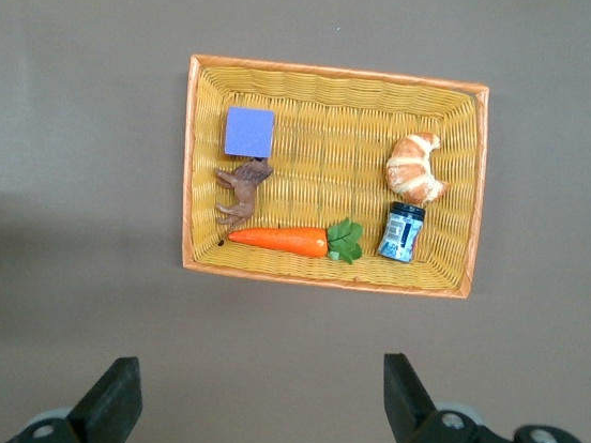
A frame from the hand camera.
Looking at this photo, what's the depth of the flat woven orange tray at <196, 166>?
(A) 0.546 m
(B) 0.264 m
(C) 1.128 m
A
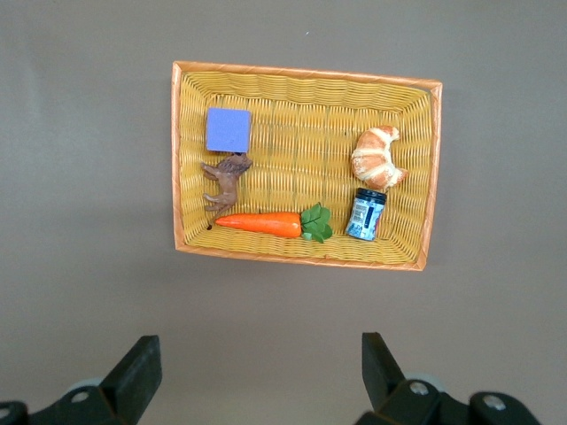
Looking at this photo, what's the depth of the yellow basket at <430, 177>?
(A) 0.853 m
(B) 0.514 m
B
